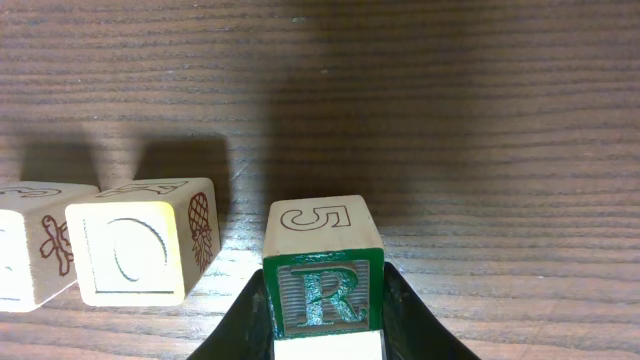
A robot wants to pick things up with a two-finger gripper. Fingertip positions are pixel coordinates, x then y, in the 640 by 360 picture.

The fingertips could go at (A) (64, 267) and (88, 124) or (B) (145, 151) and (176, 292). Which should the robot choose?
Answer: B

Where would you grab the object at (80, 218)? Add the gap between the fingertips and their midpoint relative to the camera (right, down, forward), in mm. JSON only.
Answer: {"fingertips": [[194, 324], [211, 119]], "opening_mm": 72, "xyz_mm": [-37, 17, 106]}

